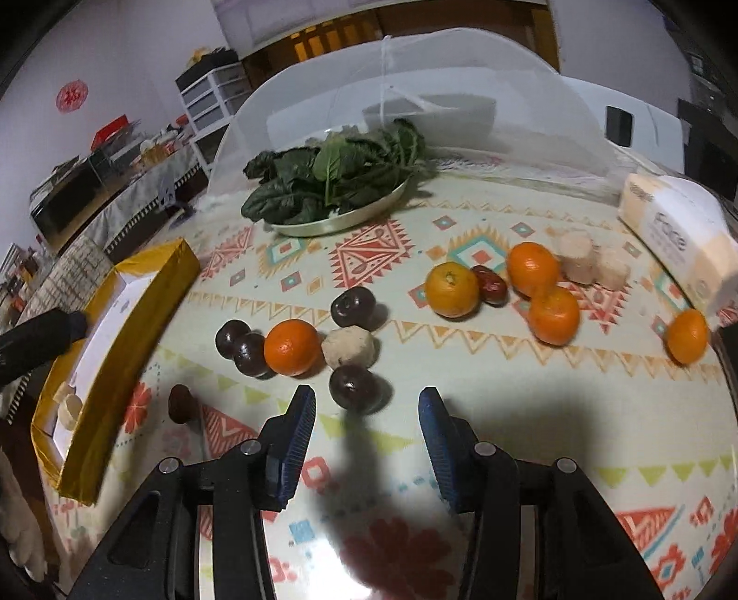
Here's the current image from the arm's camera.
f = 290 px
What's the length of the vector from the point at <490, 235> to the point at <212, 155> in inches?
65.3 inches.
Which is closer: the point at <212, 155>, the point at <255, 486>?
The point at <255, 486>.
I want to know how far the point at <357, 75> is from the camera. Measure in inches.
13.8 inches.
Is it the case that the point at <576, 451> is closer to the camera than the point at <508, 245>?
Yes.
